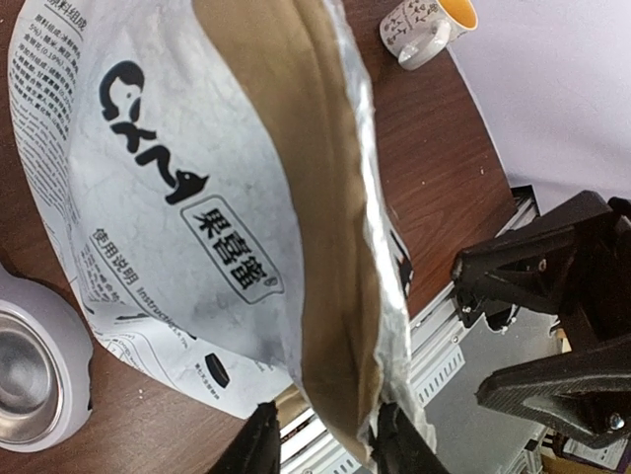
The lateral offset of the white mug from the gripper fingertips is 5 inches right.
Measured in the wrist cam image, the white mug's vertical distance from the end effector's aim line is 8 inches up.
Measured along the approach axis, the fingertips are short of the white mug by 15 inches.
